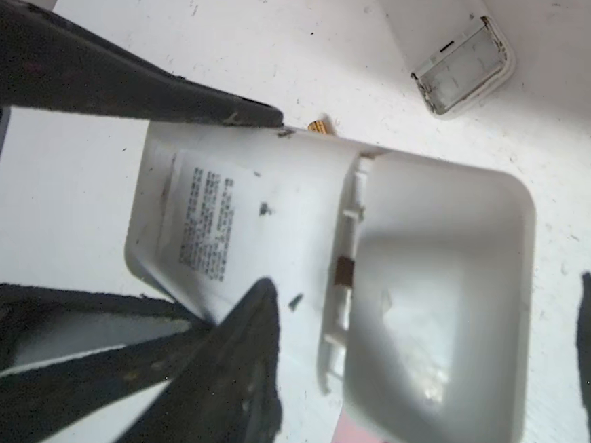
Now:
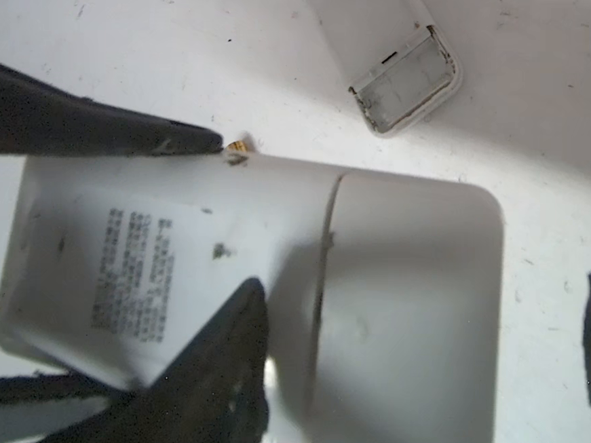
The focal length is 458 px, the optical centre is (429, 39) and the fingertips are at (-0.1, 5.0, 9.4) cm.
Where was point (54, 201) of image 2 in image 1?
[161, 159]
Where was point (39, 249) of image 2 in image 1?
[150, 195]
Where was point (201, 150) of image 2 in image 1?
[263, 123]
